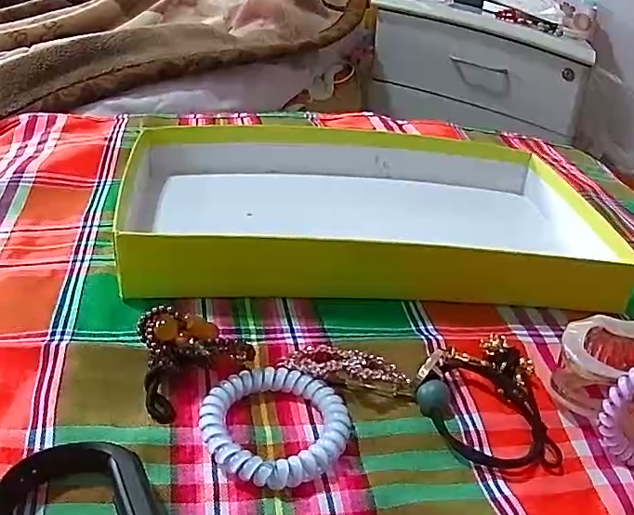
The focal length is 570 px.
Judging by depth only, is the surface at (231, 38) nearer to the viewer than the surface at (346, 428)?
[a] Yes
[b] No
b
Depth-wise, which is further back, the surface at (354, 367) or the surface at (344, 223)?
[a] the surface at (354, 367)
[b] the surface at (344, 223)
b
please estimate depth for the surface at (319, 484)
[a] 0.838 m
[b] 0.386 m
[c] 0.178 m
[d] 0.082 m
c
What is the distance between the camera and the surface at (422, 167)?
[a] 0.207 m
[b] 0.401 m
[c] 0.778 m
b
